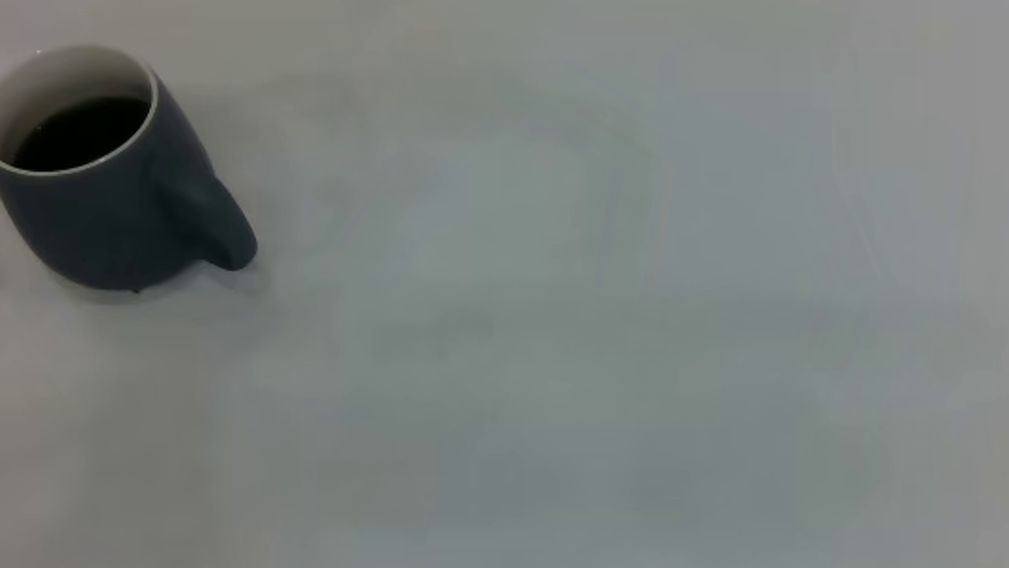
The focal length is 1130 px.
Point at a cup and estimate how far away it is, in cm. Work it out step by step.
Pixel: (99, 184)
Endpoints: (19, 233), (194, 129)
Size in pixels = √((194 − 19)² + (233 − 129)²) = 204 px
True size ≈ 9.4 cm
Distance = focal length × true size ÷ size in pixels = 1130 × 9.4 ÷ 204 = 52.1 cm
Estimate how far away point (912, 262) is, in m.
0.58
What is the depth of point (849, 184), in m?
0.60
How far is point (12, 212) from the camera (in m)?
0.52
